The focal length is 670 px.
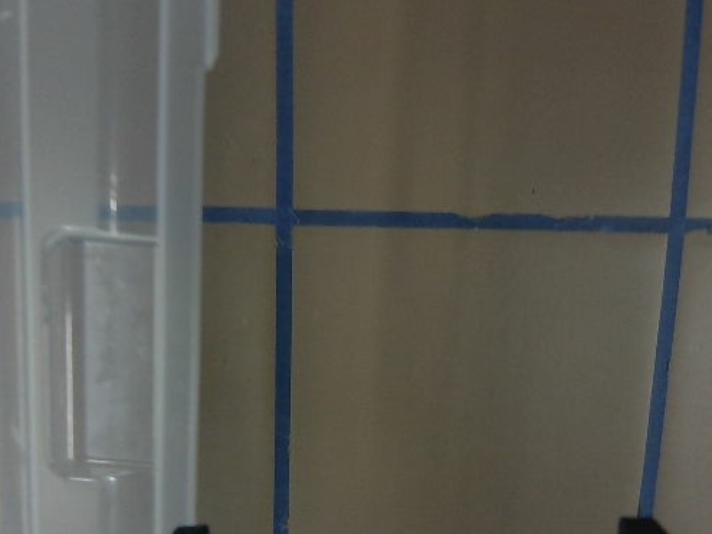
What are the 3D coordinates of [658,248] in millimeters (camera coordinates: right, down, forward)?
(185, -11, 410)

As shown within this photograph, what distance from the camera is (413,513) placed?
1.432ft

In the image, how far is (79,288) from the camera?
0.414 metres

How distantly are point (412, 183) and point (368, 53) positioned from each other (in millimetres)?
78

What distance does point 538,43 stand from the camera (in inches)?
15.42

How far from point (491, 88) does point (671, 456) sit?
263mm

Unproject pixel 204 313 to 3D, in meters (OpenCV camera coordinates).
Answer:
(-0.094, 0.029, 0.416)

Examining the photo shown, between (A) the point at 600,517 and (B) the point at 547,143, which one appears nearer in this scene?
(B) the point at 547,143

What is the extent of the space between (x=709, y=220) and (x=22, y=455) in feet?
1.503

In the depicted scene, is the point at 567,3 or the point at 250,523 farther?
the point at 250,523

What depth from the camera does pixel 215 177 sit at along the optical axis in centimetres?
40.4

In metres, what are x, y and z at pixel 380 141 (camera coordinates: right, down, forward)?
(0.014, -0.074, 0.400)

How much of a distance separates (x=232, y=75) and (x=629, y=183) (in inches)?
9.61

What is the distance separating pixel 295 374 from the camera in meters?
0.422

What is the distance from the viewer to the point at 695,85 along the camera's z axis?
0.395 meters

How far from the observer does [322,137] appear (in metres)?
0.400

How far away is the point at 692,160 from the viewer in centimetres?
40.2

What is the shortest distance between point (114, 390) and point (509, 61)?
1.033 feet

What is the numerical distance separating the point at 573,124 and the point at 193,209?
23.2 cm

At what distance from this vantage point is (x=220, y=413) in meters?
0.426
